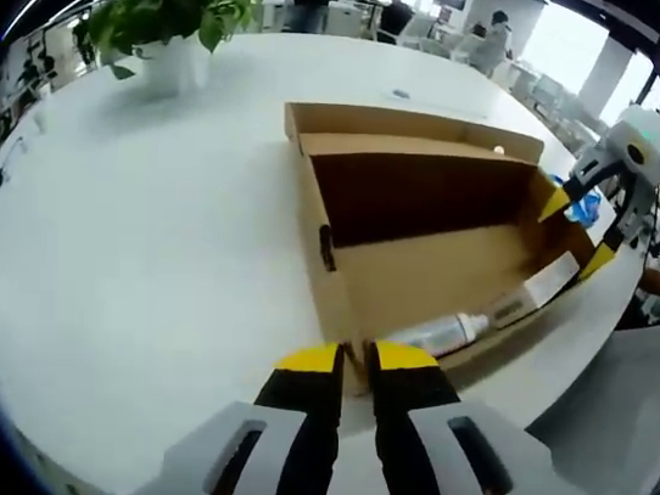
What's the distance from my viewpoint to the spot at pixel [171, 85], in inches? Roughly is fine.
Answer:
14 inches
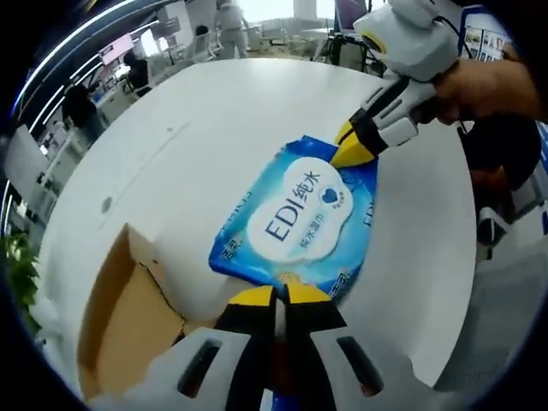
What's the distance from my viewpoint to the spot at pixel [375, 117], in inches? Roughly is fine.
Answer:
5 inches
